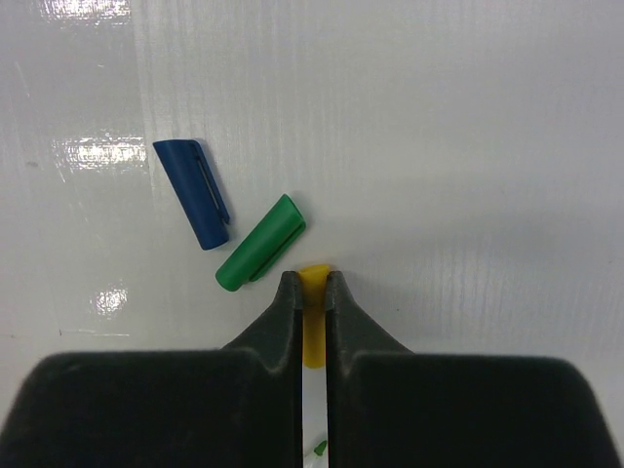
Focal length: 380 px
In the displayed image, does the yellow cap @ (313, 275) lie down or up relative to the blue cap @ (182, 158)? down
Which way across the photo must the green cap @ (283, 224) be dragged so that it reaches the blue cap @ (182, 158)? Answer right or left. left
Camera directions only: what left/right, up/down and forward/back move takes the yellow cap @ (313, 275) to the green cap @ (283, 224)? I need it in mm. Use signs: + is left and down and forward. 11, -18, -2
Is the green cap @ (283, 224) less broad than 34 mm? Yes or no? yes
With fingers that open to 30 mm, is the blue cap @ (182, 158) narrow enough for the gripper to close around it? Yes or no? yes
